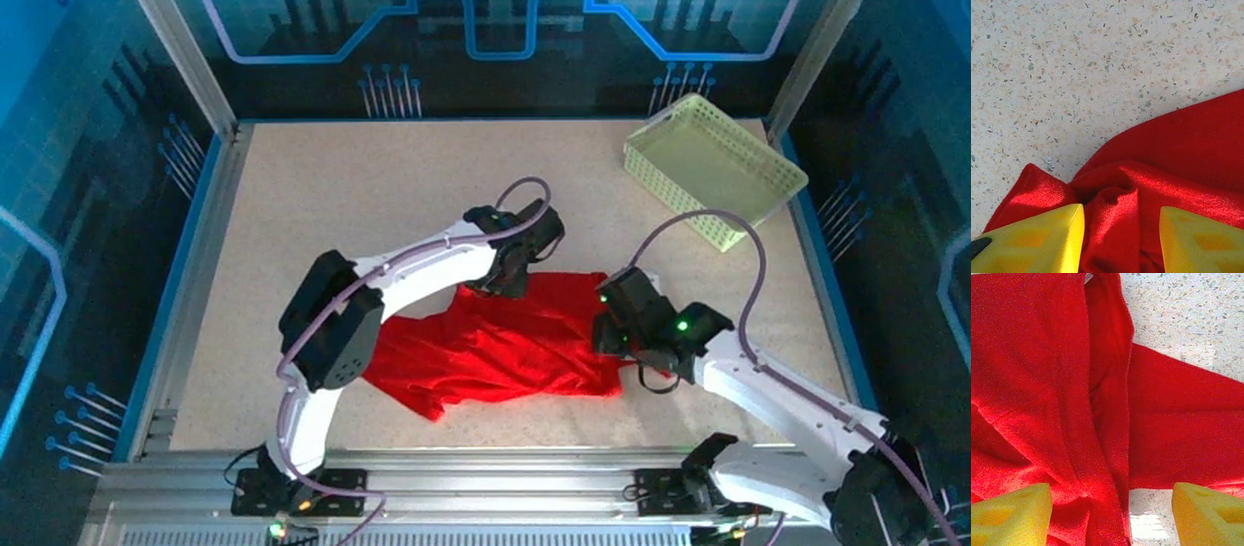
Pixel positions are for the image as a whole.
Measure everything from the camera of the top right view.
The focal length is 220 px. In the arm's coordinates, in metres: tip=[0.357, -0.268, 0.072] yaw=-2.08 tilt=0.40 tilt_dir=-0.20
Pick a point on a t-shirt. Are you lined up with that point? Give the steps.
T-shirt: pixel (1220, 148)
Where the gripper would land: (1132, 178)
Gap right in the picture ≈ 0.050 m
Gap up in the picture ≈ 0.025 m
Picture right, in the arm's axes = (cos(yaw), sin(yaw)) = (cos(-2.08), sin(-2.08)) = (-0.487, -0.873)
Picture up, in the arm's axes = (-sin(yaw), cos(yaw)) = (0.873, -0.487)
Move = gap right * picture right + gap up * picture up = 0.050 * (-0.487, -0.873) + 0.025 * (0.873, -0.487) = (-0.003, -0.056) m
Goal = tip + move = (0.357, -0.268) + (-0.003, -0.056) = (0.354, -0.324) m
Distance to move = sqrt((-0.003)^2 + (-0.056)^2) = 0.056 m
Lined up (within 0.02 m)? 0.056 >= 0.02, so no
